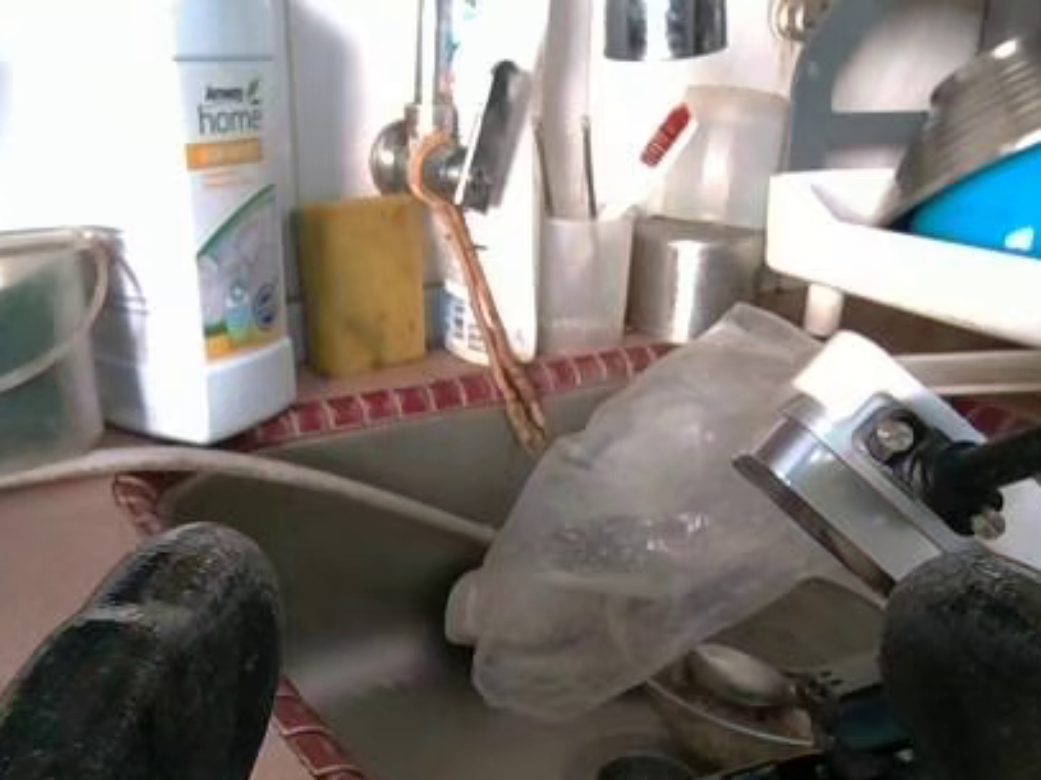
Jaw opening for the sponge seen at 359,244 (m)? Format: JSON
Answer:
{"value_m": 0.066}
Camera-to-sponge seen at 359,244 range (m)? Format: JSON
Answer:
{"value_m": 0.533}
